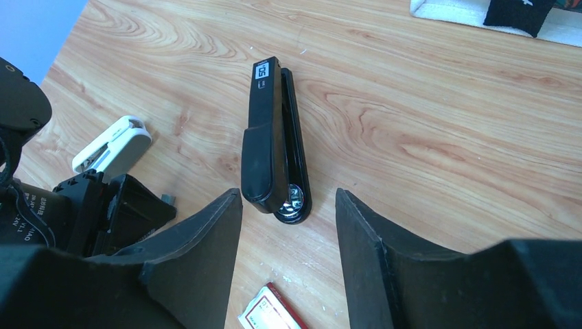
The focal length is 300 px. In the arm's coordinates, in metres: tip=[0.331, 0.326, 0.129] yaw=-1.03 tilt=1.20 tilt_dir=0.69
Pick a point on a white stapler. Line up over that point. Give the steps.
White stapler: pixel (110, 155)
Where the gripper would land: (332, 220)
Gap right in the image ≈ -0.244 m
Gap up in the image ≈ 0.079 m
Image right, in the arm's axes = (cos(yaw), sin(yaw)) = (cos(-1.03), sin(-1.03)) = (0.515, -0.857)
Image up, in the arm's axes = (-sin(yaw), cos(yaw)) = (0.857, 0.515)
Move = gap right × image right + gap up × image up = -0.244 × (0.515, -0.857) + 0.079 × (0.857, 0.515) = (-0.058, 0.250) m
Goal = tip + move = (0.331, 0.326) + (-0.058, 0.250) = (0.273, 0.576) m
Distance to move = √((-0.058)² + 0.250²) = 0.257 m
Lined up before the move (within 0.02 m)? 0.257 ≥ 0.02, so no
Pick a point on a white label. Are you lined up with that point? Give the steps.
White label: pixel (261, 71)
Where the gripper would land: (332, 220)
Gap right in the image ≈ -0.048 m
Gap up in the image ≈ 0.130 m
Image right, in the arm's axes = (cos(yaw), sin(yaw)) = (cos(-1.03), sin(-1.03)) = (0.515, -0.857)
Image up, in the arm's axes = (-sin(yaw), cos(yaw)) = (0.857, 0.515)
Move = gap right × image right + gap up × image up = -0.048 × (0.515, -0.857) + 0.130 × (0.857, 0.515) = (0.087, 0.108) m
Goal = tip + move = (0.331, 0.326) + (0.087, 0.108) = (0.418, 0.434) m
Distance to move = √(0.087² + 0.108²) = 0.139 m
Lined up (within 0.02 m)? 0.139 ≥ 0.02, so no
